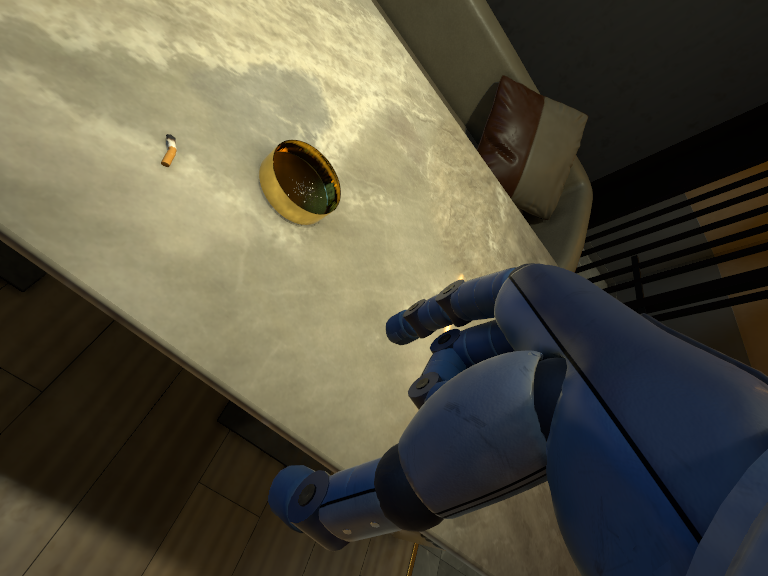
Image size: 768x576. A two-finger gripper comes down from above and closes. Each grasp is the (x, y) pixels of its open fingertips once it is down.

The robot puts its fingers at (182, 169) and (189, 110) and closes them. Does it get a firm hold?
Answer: No

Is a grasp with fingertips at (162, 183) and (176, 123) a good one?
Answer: Yes

